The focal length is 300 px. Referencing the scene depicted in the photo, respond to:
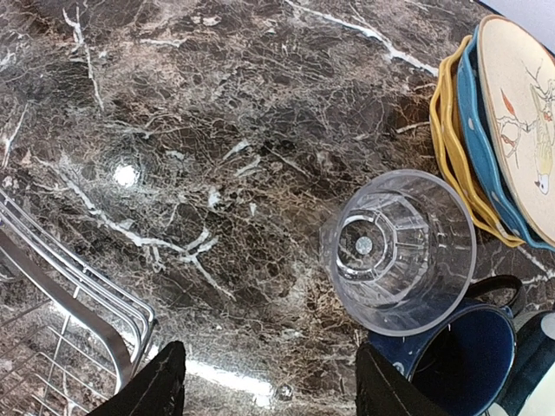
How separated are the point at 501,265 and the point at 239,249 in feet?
0.807

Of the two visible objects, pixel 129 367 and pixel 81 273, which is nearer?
pixel 129 367

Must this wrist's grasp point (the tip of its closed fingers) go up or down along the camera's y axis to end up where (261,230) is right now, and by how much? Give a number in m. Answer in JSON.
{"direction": "up", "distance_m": 0.036}

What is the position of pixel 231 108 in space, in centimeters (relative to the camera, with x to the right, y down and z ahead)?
(-3.0, -7.9, 22.6)

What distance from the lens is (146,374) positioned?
69mm

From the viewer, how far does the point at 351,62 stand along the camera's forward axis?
0.231 meters

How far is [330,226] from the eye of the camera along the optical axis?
0.727ft

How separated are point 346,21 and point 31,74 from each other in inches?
13.01

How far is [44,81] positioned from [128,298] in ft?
0.772

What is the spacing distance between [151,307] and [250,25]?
255 mm

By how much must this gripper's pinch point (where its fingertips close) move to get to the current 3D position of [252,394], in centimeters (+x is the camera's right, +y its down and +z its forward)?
(-1.4, 10.1, 11.8)

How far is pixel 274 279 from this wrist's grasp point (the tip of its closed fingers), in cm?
12.5

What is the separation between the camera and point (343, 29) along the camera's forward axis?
0.764 feet

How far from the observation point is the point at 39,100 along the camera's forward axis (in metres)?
0.225

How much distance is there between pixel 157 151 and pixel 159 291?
11.1cm

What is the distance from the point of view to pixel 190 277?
218mm

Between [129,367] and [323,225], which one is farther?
[323,225]

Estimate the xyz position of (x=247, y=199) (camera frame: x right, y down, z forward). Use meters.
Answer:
(-0.016, -0.007, 0.222)

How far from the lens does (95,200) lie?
0.722 ft

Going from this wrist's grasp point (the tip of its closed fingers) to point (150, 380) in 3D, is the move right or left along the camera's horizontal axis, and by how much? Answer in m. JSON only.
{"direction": "left", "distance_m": 0.033}

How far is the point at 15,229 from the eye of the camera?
217 mm

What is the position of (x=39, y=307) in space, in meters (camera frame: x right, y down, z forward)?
(-0.218, 0.093, 0.212)

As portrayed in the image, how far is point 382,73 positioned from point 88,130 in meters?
0.264

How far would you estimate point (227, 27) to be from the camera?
23.1cm
